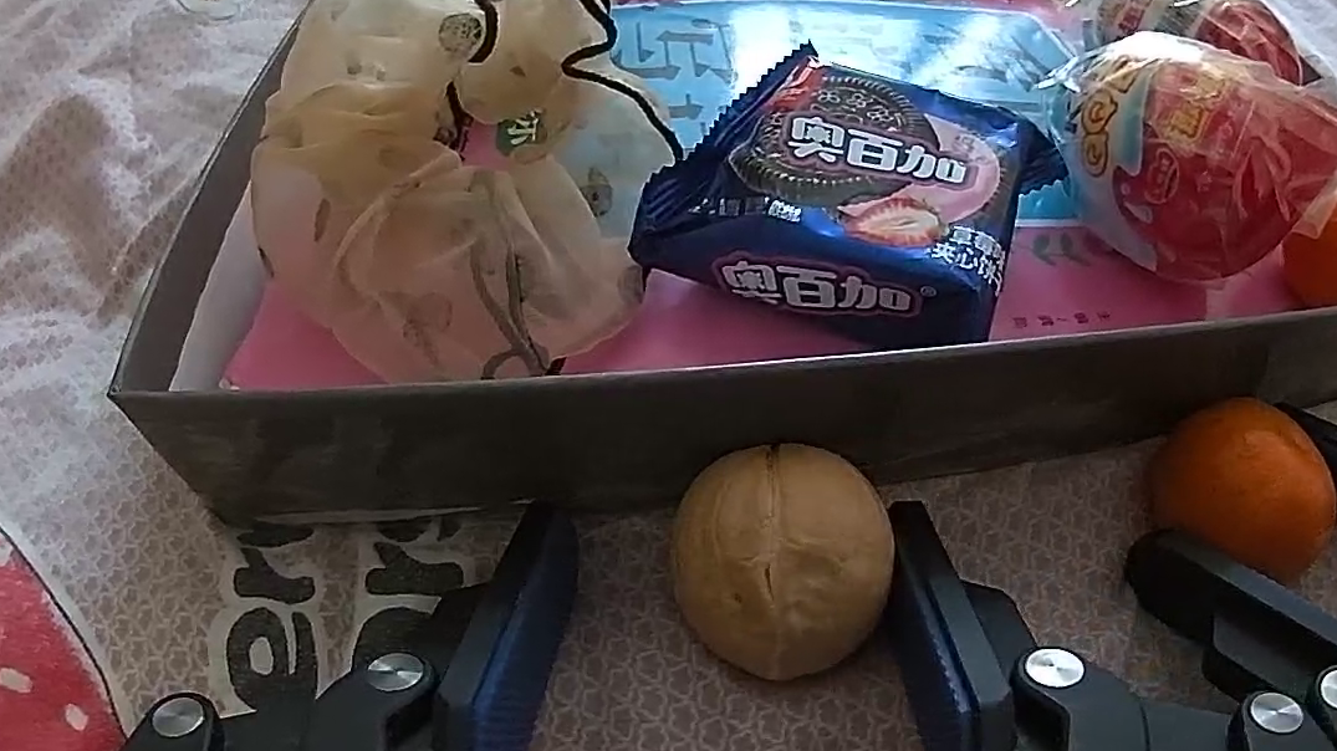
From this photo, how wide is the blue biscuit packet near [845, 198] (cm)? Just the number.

6.0

